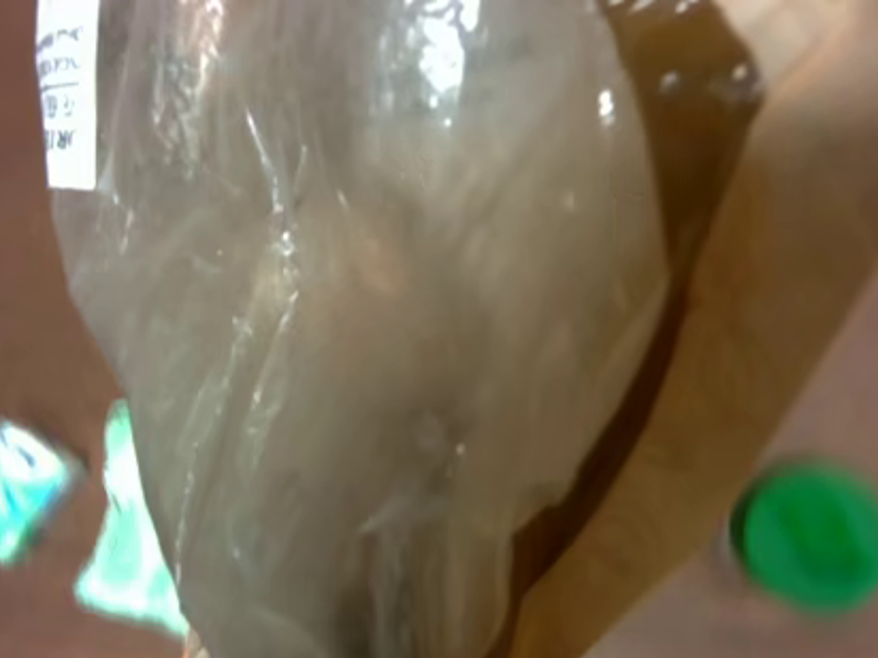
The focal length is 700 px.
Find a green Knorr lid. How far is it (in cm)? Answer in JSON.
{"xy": [813, 535], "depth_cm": 30.5}
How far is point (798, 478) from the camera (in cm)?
30.9
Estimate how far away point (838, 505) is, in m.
0.30
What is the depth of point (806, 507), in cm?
30.7
